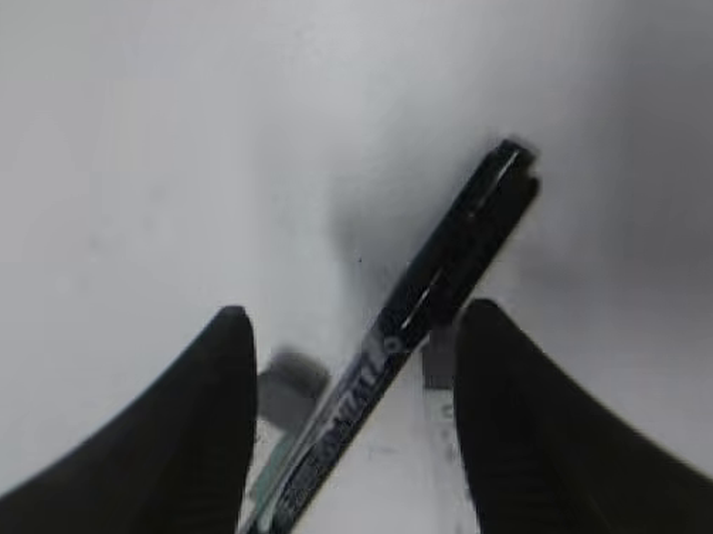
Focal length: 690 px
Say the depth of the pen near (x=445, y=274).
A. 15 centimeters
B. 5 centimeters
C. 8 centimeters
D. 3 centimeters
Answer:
A
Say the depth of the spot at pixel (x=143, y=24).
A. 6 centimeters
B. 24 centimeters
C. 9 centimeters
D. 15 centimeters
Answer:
D
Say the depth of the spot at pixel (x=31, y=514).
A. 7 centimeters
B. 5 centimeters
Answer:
A
